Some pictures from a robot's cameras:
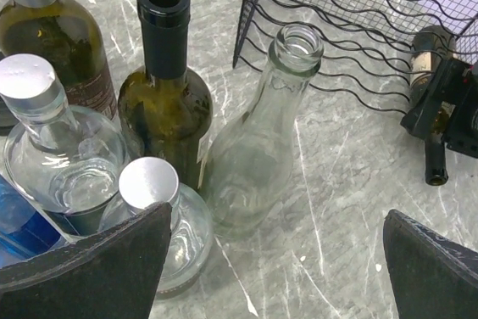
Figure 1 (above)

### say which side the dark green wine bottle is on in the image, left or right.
left

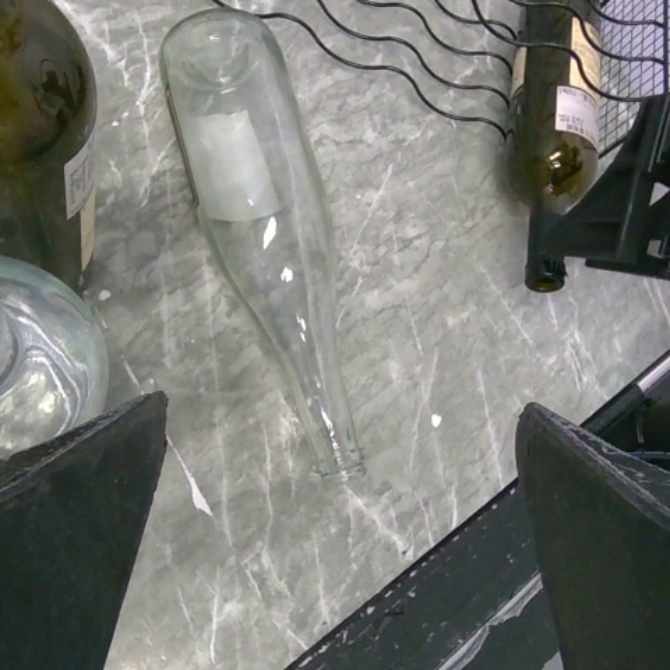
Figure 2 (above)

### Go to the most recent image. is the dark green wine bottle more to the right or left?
right

